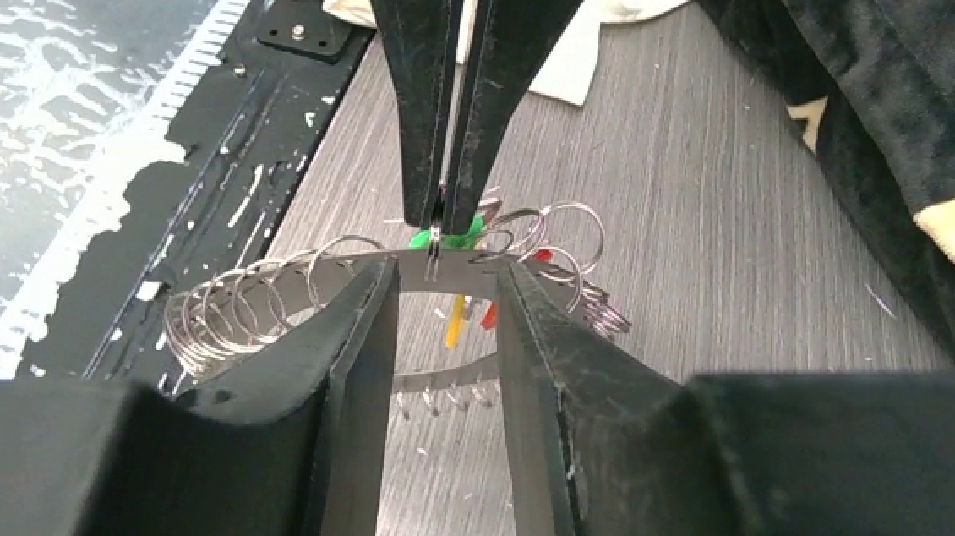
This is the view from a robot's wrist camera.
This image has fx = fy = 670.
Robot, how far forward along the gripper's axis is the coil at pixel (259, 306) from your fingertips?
Projected onto the approach axis, the distance from the fingertips to the coil at pixel (259, 306) comes to 1.1 centimetres.

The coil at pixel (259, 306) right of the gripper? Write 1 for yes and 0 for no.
0

